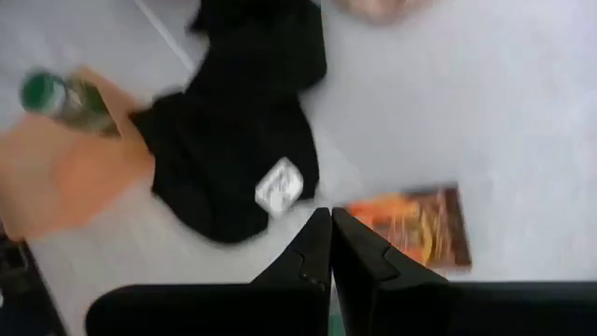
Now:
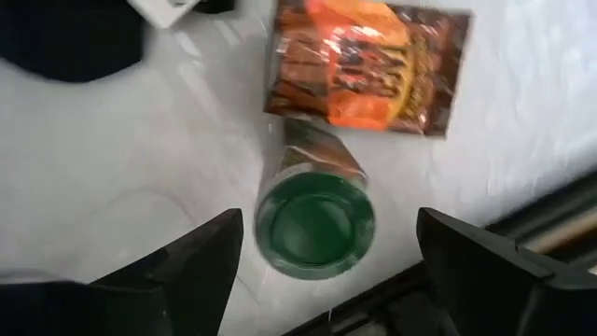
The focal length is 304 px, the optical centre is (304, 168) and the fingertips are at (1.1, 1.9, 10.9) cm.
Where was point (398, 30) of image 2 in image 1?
[411, 206]
